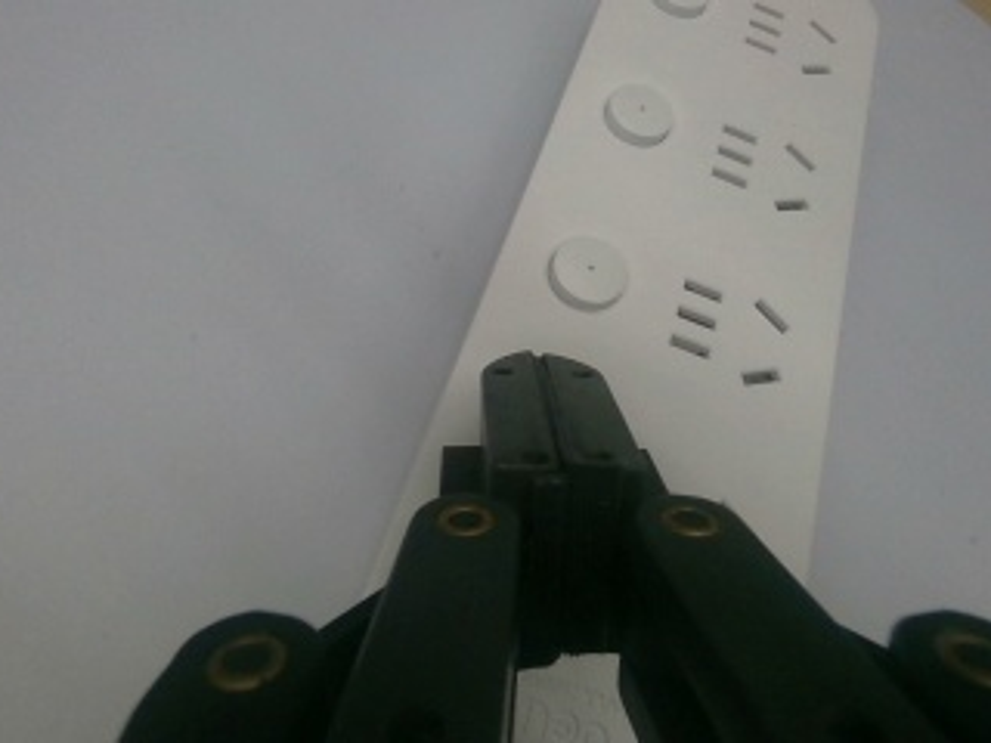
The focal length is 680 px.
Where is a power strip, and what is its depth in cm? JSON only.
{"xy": [667, 277], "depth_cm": 13.4}
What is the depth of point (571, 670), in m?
0.084
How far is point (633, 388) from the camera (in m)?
0.123
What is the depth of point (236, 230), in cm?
15.6
